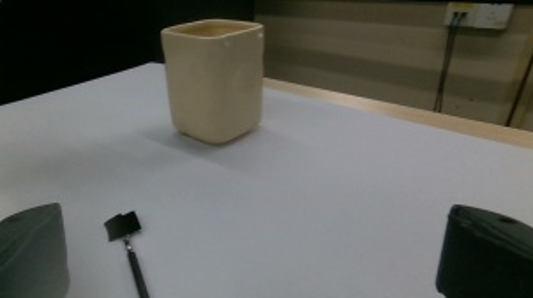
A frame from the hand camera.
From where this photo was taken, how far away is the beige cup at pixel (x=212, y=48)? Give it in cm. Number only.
33.9
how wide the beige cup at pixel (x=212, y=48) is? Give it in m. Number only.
0.095
